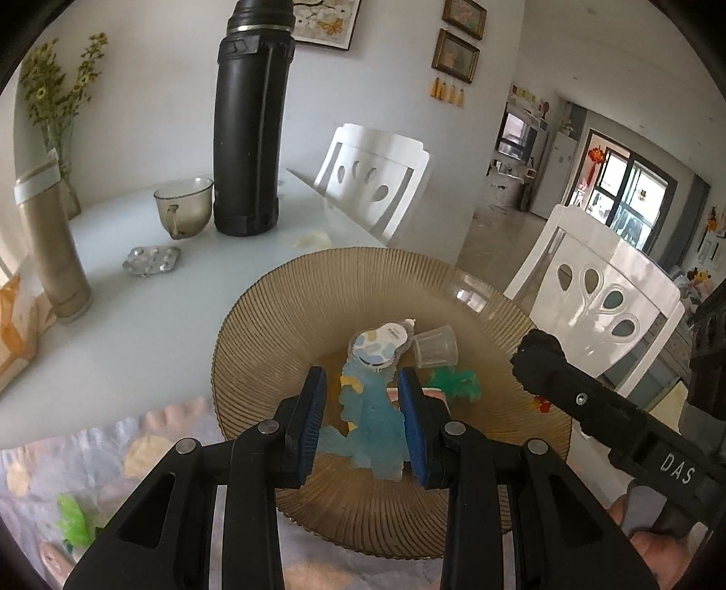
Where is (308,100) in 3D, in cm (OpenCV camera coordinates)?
(-16.2, -63.9, 69.9)

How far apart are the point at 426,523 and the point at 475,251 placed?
271.1 cm

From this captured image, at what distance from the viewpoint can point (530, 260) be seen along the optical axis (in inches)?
20.77

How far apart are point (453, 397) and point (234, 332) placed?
189mm

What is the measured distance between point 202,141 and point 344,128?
0.414 metres

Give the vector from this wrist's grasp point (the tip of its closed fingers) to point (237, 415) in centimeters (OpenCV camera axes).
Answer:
(-7.1, 3.0, 1.0)

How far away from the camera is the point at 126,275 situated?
0.976 ft

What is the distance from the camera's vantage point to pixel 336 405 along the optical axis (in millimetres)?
219

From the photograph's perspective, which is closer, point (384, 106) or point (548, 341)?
point (548, 341)

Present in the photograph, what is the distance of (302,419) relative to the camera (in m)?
0.083

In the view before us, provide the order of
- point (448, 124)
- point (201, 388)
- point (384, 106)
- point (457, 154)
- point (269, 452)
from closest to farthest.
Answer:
point (269, 452) < point (201, 388) < point (384, 106) < point (448, 124) < point (457, 154)

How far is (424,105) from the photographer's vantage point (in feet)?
2.939

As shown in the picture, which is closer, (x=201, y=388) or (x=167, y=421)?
(x=167, y=421)

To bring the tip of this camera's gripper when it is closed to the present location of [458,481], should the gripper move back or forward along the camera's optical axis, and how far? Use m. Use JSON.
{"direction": "back", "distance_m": 0.073}

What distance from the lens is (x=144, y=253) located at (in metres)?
0.327

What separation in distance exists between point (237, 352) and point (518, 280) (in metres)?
0.579

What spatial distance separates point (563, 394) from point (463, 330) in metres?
0.189

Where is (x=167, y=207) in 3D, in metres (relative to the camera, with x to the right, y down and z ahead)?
(-0.289, -0.143, 0.328)

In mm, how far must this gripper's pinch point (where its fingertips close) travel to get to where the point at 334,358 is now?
131

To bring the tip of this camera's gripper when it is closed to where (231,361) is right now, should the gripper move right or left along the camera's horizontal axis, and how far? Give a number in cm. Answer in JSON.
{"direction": "left", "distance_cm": 8.3}

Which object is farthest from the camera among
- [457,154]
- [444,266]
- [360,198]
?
[457,154]

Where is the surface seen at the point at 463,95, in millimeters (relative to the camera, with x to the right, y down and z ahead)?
(463, -927, 930)

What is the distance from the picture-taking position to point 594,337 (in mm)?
416

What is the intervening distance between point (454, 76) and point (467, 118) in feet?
0.759

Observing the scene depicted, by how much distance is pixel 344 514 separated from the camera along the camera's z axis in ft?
0.415

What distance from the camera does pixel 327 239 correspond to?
42.4 centimetres
